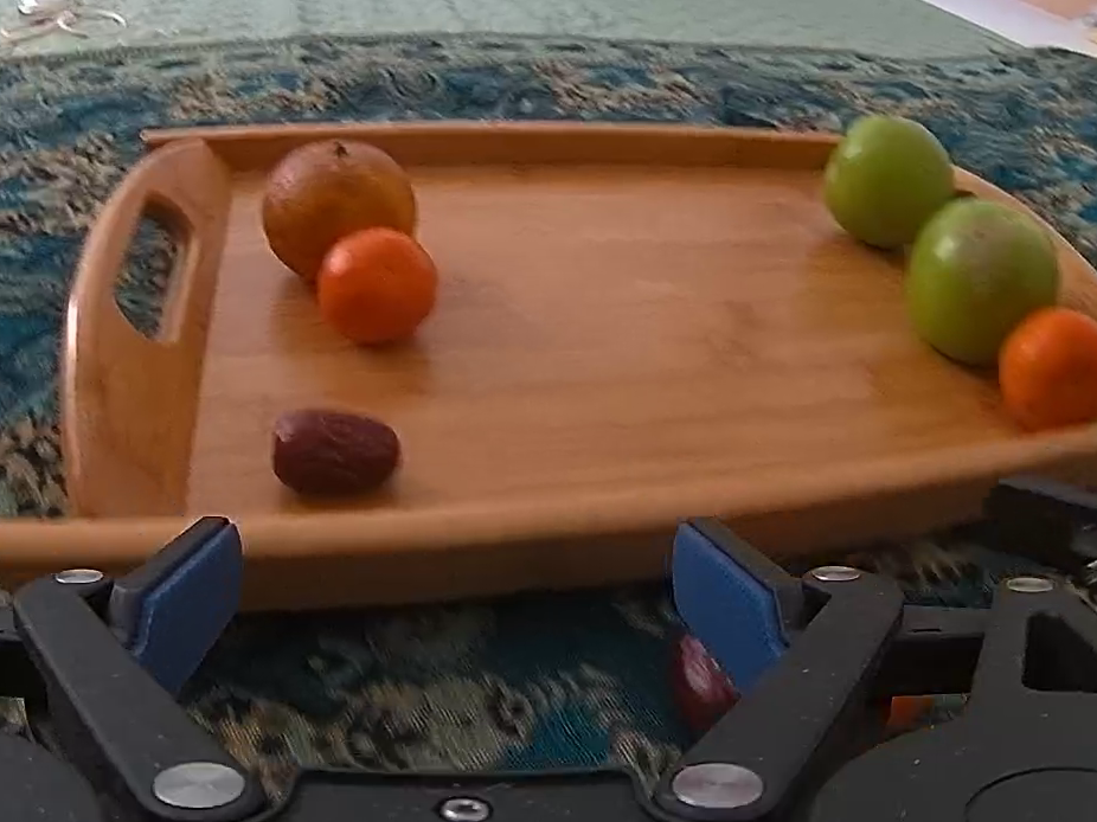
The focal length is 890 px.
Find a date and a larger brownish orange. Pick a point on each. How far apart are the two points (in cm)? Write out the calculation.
Date: at (335, 453), depth: about 20.8 cm
Larger brownish orange: at (339, 206), depth: about 27.8 cm
Gap in the image plane: about 6.8 cm
Depth gap = 27.8 - 20.8 = 7.0 cm
Distance = sqrt(gap in the image plane^2 + depth gap^2) = sqrt(6.8^2 + 7.0^2) = 9.8 cm
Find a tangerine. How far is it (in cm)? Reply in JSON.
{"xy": [377, 287], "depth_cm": 25.9}
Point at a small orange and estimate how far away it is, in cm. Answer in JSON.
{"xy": [1058, 366], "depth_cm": 22.7}
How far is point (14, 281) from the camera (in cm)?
30.5
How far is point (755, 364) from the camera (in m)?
0.275
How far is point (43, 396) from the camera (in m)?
0.249
